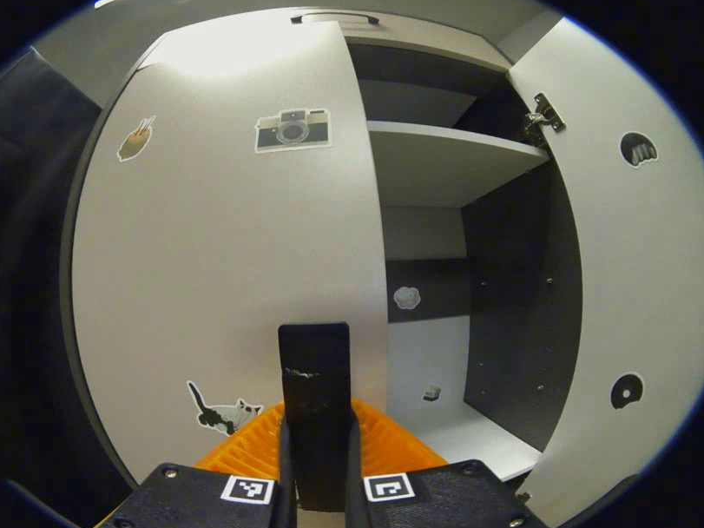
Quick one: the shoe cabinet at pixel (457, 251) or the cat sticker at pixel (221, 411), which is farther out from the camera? the shoe cabinet
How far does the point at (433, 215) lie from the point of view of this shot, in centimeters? approx. 49.2 centimeters
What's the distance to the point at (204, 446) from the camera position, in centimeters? approx. 14.0 centimeters
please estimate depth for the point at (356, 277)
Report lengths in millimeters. approx. 157 millimeters
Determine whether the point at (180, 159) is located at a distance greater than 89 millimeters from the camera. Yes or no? yes
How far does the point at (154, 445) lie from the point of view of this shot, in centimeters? approx. 13.6 centimeters
